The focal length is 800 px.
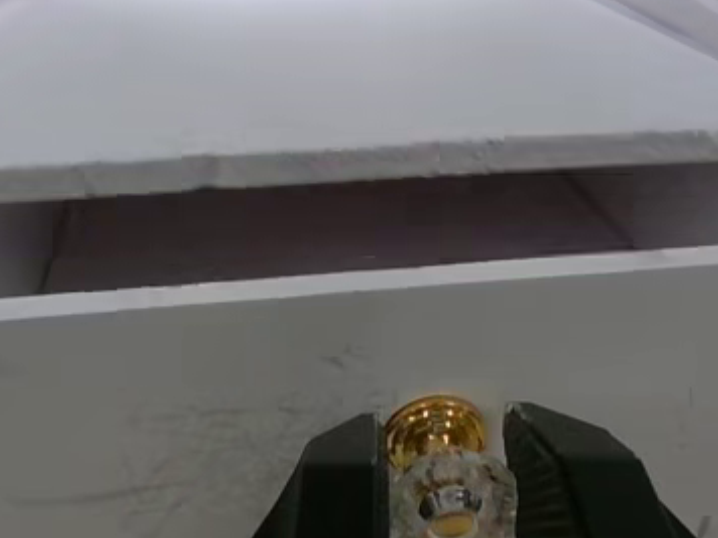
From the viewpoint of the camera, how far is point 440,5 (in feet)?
0.623

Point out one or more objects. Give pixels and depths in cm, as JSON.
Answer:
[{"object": "gold knob", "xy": [446, 468], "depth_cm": 9.2}]

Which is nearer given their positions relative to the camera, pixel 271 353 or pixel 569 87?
pixel 271 353

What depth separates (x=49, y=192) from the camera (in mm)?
112

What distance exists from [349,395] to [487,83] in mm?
69

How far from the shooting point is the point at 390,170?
0.117 meters

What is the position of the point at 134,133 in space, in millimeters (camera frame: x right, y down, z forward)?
(-34, -20, 122)

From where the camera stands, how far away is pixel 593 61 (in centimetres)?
15.0

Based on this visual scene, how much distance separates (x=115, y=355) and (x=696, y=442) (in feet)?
0.262

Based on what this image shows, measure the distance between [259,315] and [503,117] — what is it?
0.057 metres

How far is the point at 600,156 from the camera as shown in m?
0.121

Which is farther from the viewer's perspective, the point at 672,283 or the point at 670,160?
the point at 670,160

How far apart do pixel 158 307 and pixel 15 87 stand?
0.078m

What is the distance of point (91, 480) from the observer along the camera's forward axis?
97 millimetres

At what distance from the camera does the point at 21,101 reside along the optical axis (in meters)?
0.136

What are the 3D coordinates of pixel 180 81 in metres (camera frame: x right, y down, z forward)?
(-0.032, -0.033, 0.145)

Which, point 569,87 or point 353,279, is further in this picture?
point 569,87

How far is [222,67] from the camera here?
0.152 metres
